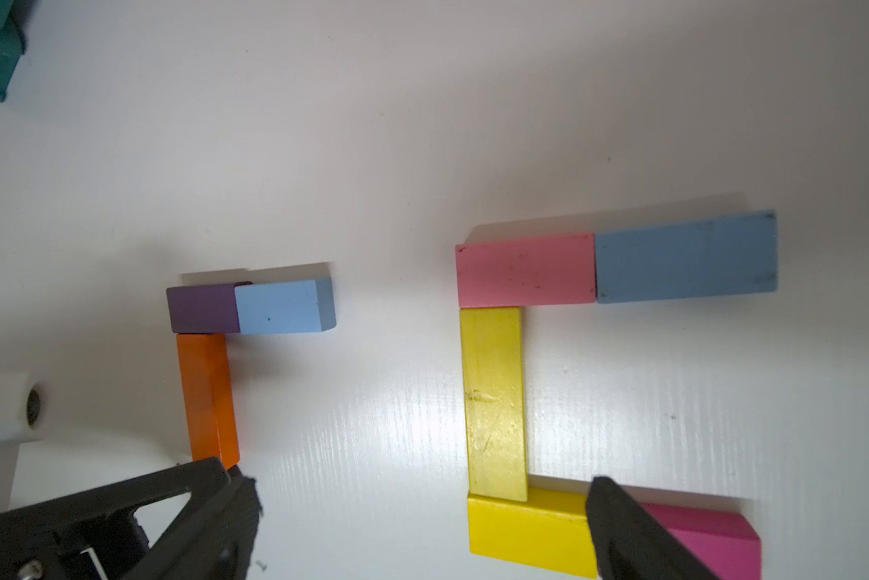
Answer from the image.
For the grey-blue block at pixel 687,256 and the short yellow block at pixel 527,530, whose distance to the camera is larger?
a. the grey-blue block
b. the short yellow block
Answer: b.
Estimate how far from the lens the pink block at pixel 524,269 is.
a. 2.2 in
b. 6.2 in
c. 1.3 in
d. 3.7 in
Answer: b.
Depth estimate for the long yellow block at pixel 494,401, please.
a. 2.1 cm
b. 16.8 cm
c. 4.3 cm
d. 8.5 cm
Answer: b.
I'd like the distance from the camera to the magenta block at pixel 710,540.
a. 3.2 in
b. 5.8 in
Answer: b.
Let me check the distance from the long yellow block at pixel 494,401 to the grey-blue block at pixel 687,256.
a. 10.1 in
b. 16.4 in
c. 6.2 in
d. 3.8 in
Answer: d.
